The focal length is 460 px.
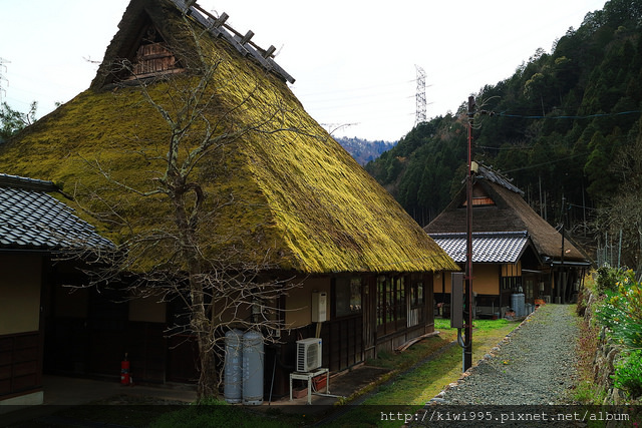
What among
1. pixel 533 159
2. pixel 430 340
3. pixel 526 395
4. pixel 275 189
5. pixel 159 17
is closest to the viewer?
pixel 526 395

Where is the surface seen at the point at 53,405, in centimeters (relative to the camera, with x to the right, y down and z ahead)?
(-400, 287, 693)

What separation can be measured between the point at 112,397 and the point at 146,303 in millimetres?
1564

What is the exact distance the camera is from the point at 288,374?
24.9 ft

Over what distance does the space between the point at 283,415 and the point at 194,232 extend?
3.03m

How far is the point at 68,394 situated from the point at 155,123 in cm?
518

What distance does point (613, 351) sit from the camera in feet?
18.5

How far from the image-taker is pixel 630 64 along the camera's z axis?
122 feet

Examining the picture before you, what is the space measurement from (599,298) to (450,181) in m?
34.7

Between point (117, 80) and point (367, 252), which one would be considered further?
point (117, 80)

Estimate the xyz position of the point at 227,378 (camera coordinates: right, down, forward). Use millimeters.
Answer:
(-1410, 2473, 6965)

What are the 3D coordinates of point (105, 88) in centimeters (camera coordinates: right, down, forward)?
(-521, -304, 1123)

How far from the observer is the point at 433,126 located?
6206cm

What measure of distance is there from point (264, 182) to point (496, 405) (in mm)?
4678

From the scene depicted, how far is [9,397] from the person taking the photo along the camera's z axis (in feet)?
21.3

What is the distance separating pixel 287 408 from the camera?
6.96 metres

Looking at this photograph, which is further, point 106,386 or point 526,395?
point 106,386

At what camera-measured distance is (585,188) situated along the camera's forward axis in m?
39.0

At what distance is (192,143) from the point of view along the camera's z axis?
28.1 ft

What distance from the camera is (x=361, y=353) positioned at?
10477mm

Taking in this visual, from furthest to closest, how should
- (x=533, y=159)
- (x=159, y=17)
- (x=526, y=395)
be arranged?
(x=533, y=159) > (x=159, y=17) > (x=526, y=395)

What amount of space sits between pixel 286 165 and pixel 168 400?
15.6ft
